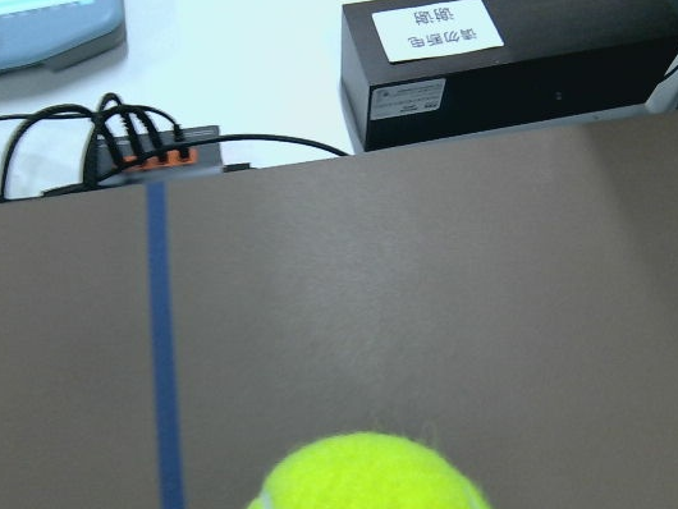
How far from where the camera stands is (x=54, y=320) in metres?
0.225

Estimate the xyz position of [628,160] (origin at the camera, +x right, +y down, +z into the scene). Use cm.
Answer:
(13.2, -4.3, 27.8)

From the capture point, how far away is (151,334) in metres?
0.225

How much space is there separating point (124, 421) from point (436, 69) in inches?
9.12

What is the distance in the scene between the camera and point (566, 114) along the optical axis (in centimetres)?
36.8

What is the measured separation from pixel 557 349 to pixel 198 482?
0.466 ft

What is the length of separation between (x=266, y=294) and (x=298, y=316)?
0.052 feet

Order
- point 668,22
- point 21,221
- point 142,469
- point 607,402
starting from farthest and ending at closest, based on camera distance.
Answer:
point 668,22 → point 21,221 → point 607,402 → point 142,469

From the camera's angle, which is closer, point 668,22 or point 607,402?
point 607,402

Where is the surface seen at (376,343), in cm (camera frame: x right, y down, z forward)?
(1.4, 3.4, 22.7)

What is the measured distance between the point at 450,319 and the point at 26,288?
0.554ft

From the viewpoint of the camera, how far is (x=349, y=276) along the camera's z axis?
0.790ft

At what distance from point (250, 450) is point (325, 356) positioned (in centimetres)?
4.4

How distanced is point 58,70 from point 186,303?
0.286 m

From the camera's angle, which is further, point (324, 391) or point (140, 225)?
point (140, 225)

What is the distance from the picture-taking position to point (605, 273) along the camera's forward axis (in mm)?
248

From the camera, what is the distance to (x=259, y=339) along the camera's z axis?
22.6 centimetres

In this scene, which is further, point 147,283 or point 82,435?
point 147,283

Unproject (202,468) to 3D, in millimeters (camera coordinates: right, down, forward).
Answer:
(-48, 75, 203)

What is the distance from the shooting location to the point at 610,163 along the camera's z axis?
0.906 feet

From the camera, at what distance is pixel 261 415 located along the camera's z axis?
212mm

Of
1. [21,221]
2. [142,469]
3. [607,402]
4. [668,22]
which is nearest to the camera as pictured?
[142,469]

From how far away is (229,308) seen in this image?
0.759ft
